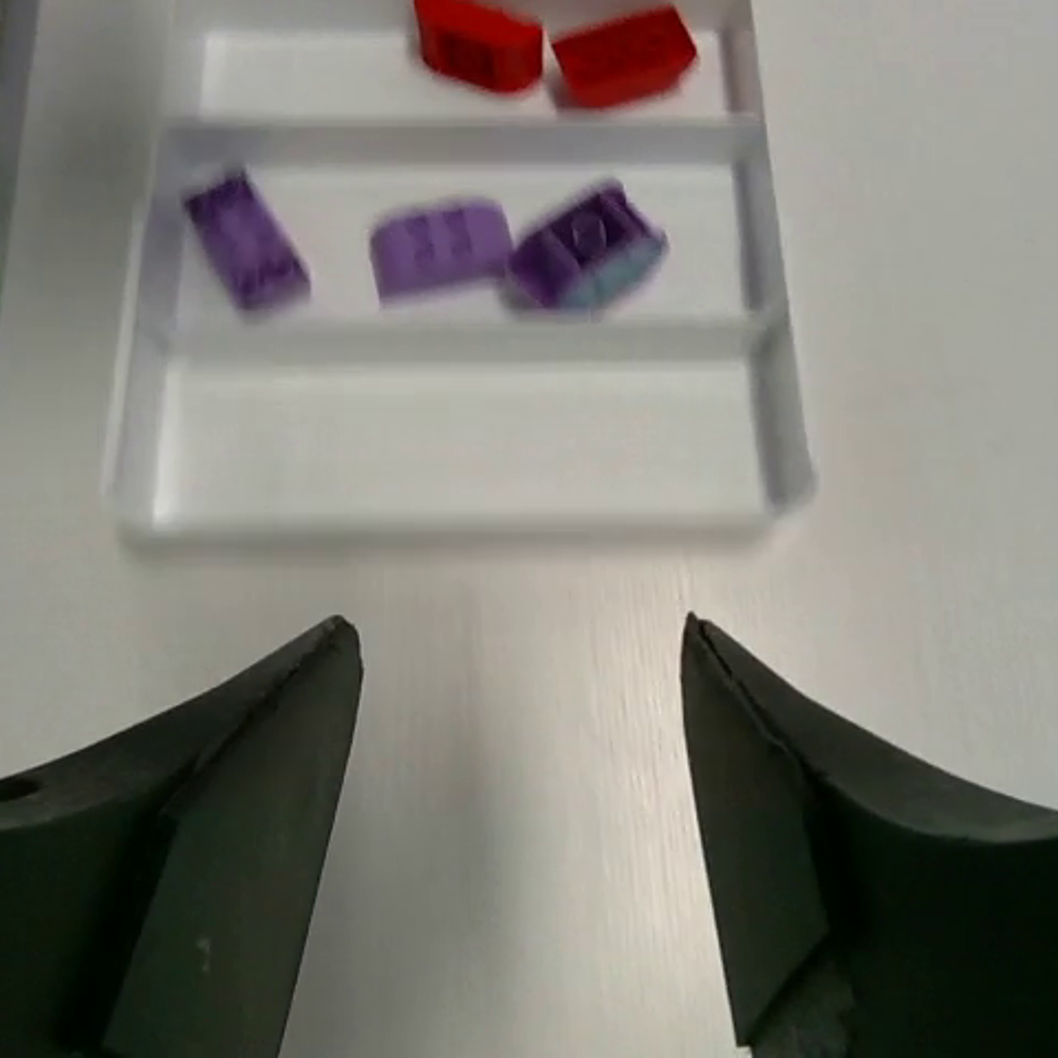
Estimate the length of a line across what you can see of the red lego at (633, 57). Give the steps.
Real size ≈ 6.3 cm
Opposite edges: (565, 79), (691, 40)
Size in pixels = √((691 − 565)² + (79 − 40)²) = 132 px
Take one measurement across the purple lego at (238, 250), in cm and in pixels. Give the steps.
Real size ≈ 3.3 cm
Opposite edges: (213, 266), (279, 226)
Size in pixels = √((279 − 213)² + (266 − 226)²) = 77 px
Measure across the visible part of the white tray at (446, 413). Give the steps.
Real size ≈ 26.8 cm
Opposite edges: (131, 268), (783, 268)
Size in pixels = 783 − 131 = 652 px
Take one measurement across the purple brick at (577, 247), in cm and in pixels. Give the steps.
Real size ≈ 4.1 cm
Opposite edges: (552, 217), (618, 294)
Size in pixels = √((618 − 552)² + (294 − 217)²) = 101 px
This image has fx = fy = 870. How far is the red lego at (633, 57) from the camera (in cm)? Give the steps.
Distance = focal length × real size / size in pixels = 870 × 6.3 / 132 = 41.5 cm
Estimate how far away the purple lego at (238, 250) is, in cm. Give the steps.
Distance = focal length × real size / size in pixels = 870 × 3.3 / 77 = 37.3 cm
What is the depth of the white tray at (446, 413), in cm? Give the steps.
Distance = focal length × real size / size in pixels = 870 × 26.8 / 652 = 35.8 cm
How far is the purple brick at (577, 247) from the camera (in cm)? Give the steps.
Distance = focal length × real size / size in pixels = 870 × 4.1 / 101 = 35.3 cm
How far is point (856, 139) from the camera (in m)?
0.42
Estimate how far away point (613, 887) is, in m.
0.33
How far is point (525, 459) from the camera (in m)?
0.37
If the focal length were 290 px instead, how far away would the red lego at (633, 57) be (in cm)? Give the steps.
Distance = focal length × real size / size in pixels = 290 × 6.3 / 132 = 13.8 cm
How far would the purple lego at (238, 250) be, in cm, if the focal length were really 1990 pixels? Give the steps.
Distance = focal length × real size / size in pixels = 1990 × 3.3 / 77 = 85.3 cm
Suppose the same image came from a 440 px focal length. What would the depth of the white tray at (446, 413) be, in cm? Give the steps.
Distance = focal length × real size / size in pixels = 440 × 26.8 / 652 = 18.1 cm
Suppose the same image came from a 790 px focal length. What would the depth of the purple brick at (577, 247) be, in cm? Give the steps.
Distance = focal length × real size / size in pixels = 790 × 4.1 / 101 = 32.1 cm
